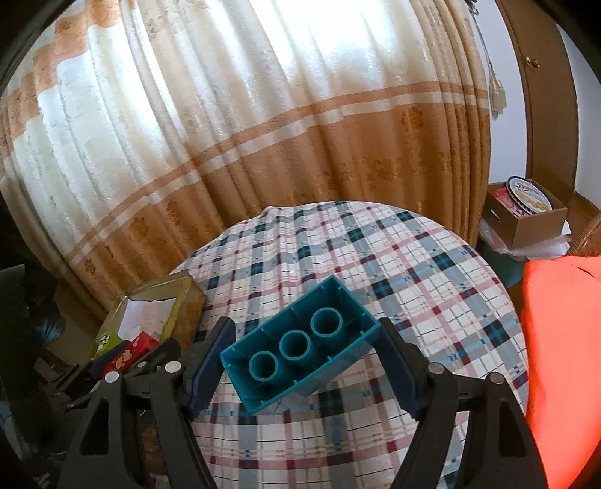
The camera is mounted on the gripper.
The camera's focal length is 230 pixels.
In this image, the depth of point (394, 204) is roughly 70.0 centimetres.
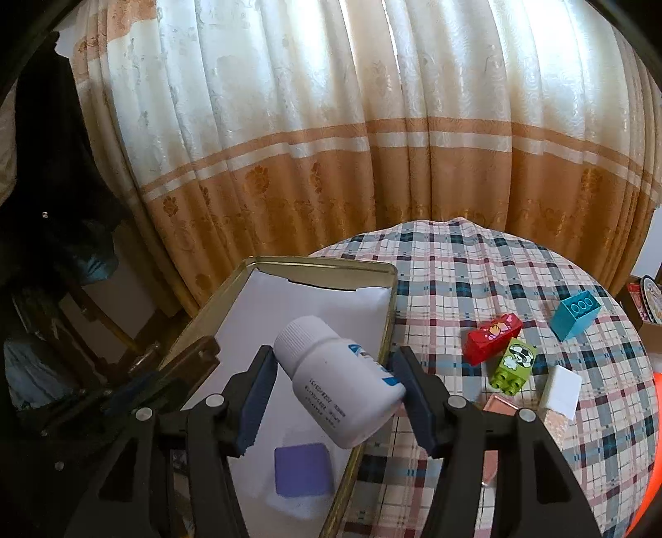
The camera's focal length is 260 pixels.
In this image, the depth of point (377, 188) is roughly 57.0 centimetres.
